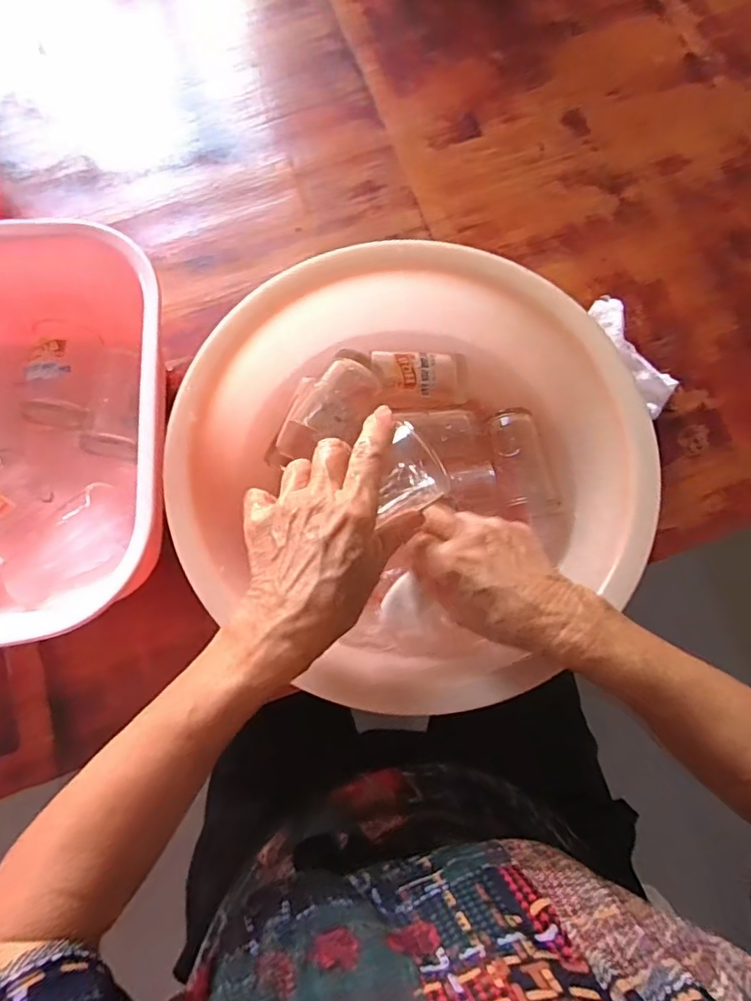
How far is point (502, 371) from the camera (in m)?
0.372
